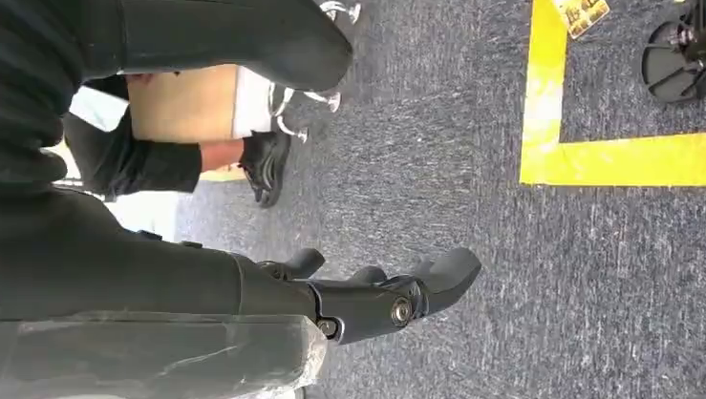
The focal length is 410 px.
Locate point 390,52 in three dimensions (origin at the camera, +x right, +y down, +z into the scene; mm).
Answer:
(88, -343, 977)

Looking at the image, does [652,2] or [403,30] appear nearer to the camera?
[652,2]

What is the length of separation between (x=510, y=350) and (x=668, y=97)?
0.425 metres

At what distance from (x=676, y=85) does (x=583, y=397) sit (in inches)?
16.74

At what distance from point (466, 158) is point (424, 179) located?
0.376 ft

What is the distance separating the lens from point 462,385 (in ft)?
2.404

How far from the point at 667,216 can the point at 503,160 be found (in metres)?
0.256

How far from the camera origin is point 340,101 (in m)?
1.142

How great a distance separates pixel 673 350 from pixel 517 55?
48.4 centimetres

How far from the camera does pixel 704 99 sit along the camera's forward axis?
47.2 cm

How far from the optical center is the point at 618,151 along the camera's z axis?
0.546 m

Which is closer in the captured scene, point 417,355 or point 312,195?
point 417,355

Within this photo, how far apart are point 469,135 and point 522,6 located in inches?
8.89

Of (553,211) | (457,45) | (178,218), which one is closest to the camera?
(553,211)

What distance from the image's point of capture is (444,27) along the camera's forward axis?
2.733ft

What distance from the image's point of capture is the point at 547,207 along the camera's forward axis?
624mm

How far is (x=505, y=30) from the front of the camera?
2.332 feet

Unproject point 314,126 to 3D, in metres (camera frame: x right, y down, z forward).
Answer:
(-0.113, -0.218, 1.251)

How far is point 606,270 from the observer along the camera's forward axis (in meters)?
0.548

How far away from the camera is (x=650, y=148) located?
1.689ft

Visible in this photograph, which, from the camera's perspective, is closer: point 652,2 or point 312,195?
point 652,2

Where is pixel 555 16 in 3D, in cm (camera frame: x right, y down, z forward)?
(31.2, -28.2, 63.5)

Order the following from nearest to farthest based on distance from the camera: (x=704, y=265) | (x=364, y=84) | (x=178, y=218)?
1. (x=704, y=265)
2. (x=364, y=84)
3. (x=178, y=218)
